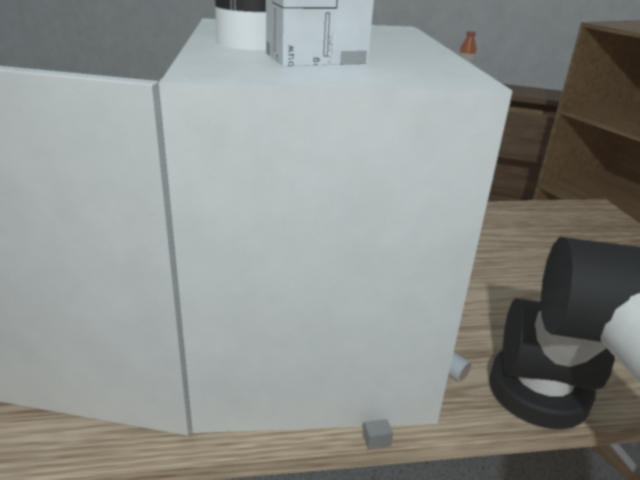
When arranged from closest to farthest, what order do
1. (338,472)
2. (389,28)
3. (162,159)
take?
(162,159)
(389,28)
(338,472)

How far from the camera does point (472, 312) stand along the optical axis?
94.0 cm

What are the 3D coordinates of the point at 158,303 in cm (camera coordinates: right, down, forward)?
(-17.4, 6.8, 58.3)

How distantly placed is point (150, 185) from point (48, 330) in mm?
252

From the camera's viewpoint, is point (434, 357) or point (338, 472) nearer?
point (434, 357)

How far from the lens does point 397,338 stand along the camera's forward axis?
64.0 cm

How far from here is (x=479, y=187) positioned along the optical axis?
1.802 ft

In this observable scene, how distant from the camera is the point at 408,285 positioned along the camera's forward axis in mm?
603

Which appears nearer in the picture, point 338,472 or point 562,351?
point 562,351

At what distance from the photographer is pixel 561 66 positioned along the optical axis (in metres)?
2.785

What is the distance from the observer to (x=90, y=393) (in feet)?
2.212

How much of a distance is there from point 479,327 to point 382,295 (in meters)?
0.367

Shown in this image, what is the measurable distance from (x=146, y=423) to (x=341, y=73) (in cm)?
48.7

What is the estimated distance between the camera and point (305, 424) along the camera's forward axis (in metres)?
0.699

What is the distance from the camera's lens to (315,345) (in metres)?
0.634

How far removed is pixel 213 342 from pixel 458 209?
310 mm

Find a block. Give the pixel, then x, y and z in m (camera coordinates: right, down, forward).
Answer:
[377,434], at (0.071, 0.241, 0.671)

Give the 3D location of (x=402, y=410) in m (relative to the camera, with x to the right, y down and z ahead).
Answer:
(0.107, 0.221, 0.702)
